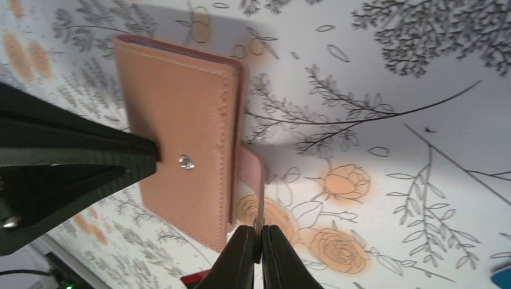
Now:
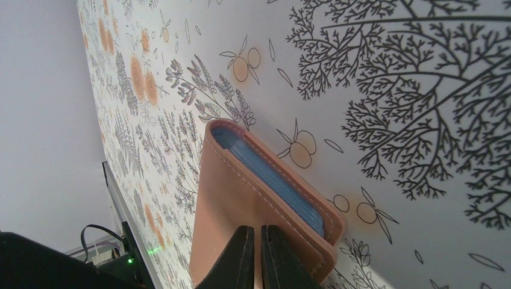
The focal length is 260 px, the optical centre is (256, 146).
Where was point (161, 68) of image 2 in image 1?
[46, 28]
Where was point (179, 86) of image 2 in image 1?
[73, 36]
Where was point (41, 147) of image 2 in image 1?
out of view
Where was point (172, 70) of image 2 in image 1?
[60, 22]
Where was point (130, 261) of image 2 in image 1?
[69, 287]
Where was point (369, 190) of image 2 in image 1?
[252, 26]
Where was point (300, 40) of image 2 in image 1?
out of view
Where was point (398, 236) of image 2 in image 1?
[279, 50]
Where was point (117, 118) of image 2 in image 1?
hidden
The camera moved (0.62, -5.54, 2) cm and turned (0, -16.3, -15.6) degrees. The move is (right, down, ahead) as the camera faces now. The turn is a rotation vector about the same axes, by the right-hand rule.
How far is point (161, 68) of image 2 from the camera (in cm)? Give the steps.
Same point in image 1: (46, 28)
Lens distortion: small
With the camera's turn undone = (46, 28) rotated by (0, 16.3, 15.6) degrees = (178, 9)
Disparity in y = 9 − 68 = -59 px
Pixels from centre = 9 − 146 = -137 px
Depth = (focal length × move down − pixels from centre × move ahead) / disparity = (260 × (-5.54) − (-137) × 2) / (-59) = (-1440.4 − (-274)) / (-59) = -1166.4 / (-59) = 19.8 cm
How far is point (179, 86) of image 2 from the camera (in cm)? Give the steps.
Same point in image 1: (73, 36)
Lens distortion: small
With the camera's turn undone = (73, 36) rotated by (0, 16.3, 15.6) degrees = (197, 19)
Disparity in y = 19 − 86 = -67 px
Pixels from centre = 19 − 146 = -127 px
Depth = (focal length × move down − pixels from centre × move ahead) / disparity = (260 × (-5.54) − (-127) × 2) / (-67) = (-1440.4 − (-254)) / (-67) = -1186.4 / (-67) = 17.7 cm
